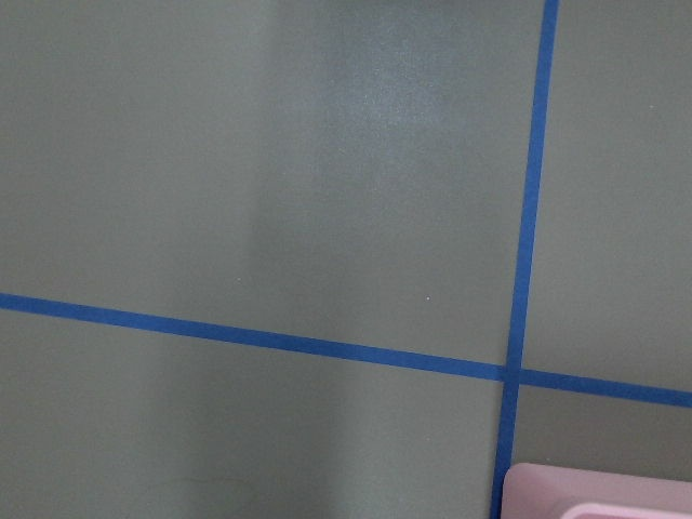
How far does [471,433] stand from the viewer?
31.5 cm

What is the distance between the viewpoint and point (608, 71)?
34.3 cm

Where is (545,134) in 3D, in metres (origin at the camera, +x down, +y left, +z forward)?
(-0.083, -0.134, 0.338)

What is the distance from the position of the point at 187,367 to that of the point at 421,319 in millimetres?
153

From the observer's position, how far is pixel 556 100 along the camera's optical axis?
0.34 meters

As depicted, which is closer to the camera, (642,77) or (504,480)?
(504,480)

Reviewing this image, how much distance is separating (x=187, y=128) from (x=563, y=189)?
10.11 inches

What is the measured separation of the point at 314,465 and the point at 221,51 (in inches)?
11.19

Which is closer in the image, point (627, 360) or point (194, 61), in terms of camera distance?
point (627, 360)

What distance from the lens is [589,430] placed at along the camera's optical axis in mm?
314

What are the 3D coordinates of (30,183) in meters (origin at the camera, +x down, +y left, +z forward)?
(-0.051, 0.214, 0.338)

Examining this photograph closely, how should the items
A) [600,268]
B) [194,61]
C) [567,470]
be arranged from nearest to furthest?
[567,470]
[600,268]
[194,61]

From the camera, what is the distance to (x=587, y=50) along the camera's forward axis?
0.35 meters

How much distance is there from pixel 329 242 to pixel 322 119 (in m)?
0.09

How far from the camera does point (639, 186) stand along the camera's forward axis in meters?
0.33

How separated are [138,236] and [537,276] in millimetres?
264

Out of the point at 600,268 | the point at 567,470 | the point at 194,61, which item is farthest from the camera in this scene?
the point at 194,61

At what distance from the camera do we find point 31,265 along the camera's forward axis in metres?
0.33

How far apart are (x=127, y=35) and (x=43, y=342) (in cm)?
21.7

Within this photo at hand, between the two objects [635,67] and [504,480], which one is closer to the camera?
[504,480]

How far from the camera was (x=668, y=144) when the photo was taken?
1.103 ft

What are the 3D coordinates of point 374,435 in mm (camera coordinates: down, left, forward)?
(112, -17, 315)

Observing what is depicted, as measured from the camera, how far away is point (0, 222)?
335 millimetres
